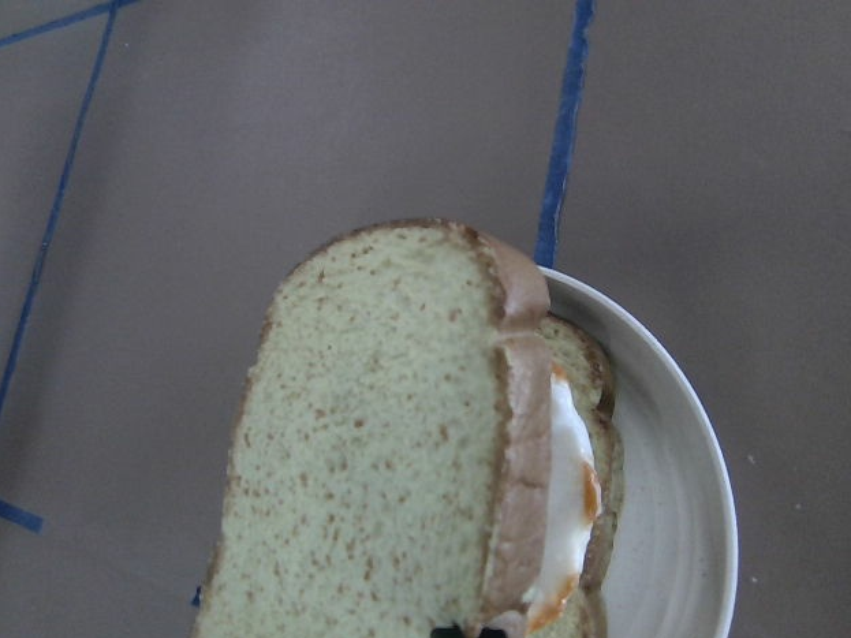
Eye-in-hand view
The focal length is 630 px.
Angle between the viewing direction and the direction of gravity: 33°
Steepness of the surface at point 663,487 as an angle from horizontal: 6°
